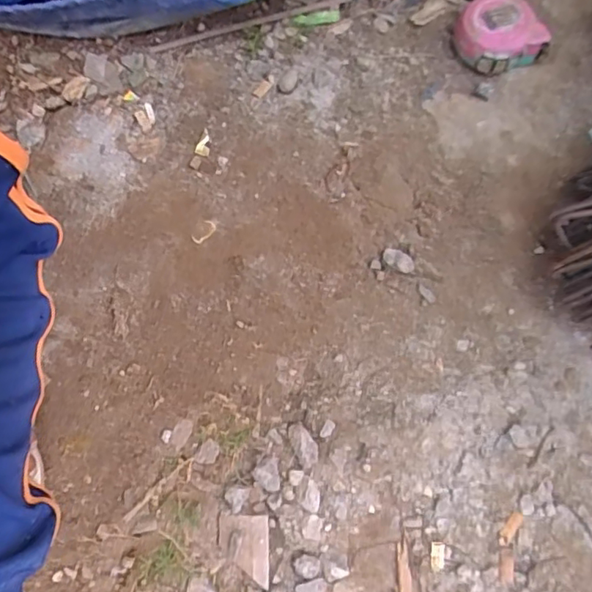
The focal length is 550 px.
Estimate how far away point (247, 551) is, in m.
0.457
